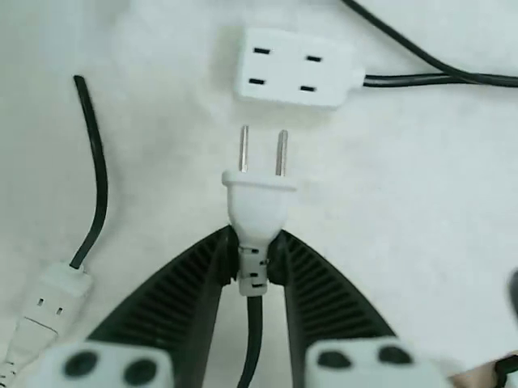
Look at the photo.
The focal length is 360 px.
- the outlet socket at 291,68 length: 5.5 cm.
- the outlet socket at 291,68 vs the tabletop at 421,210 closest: The outlet socket.
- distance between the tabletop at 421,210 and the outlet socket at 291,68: 10.6 cm.
